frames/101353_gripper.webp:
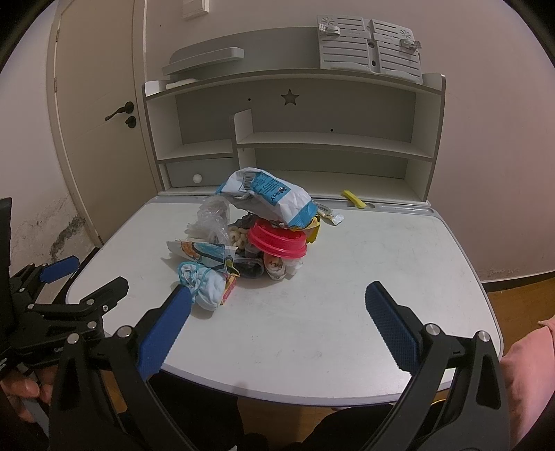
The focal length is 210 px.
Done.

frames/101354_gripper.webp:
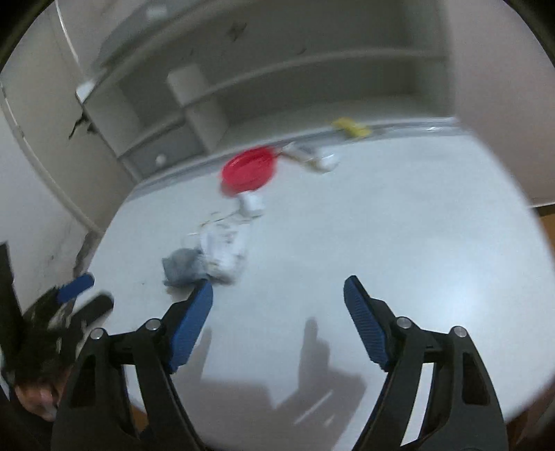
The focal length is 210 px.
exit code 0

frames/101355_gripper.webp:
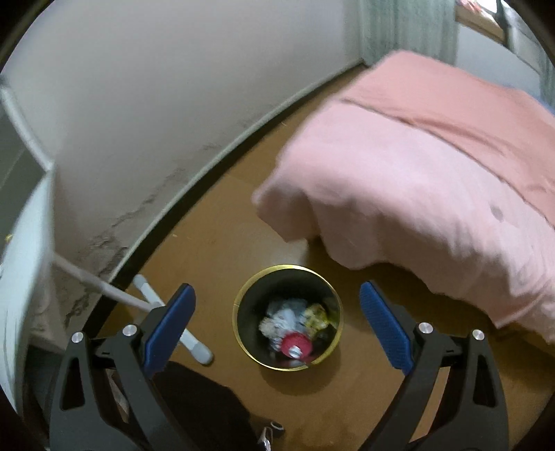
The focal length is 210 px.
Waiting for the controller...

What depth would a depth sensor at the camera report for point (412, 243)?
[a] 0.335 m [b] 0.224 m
[a] 0.335 m
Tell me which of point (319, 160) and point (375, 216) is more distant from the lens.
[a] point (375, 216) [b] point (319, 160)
[b] point (319, 160)
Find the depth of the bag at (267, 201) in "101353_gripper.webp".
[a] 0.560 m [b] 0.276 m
[b] 0.276 m
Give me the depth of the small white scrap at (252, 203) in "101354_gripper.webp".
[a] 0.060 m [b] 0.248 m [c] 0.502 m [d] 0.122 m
[b] 0.248 m
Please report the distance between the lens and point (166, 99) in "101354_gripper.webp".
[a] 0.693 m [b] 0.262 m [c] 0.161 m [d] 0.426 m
[d] 0.426 m
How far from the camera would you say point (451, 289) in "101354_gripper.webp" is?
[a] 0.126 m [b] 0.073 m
[a] 0.126 m
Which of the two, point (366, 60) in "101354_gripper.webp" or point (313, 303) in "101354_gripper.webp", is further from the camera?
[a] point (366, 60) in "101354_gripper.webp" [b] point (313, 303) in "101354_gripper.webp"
[a] point (366, 60) in "101354_gripper.webp"
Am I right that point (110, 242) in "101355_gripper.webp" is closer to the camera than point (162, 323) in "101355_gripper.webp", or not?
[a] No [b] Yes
[a] No
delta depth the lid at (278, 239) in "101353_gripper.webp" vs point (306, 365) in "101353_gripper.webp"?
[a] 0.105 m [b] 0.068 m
[b] 0.068 m
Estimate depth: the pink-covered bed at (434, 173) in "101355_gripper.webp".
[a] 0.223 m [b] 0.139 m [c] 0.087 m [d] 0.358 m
[d] 0.358 m
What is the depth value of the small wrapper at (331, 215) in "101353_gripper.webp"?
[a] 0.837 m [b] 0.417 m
[b] 0.417 m
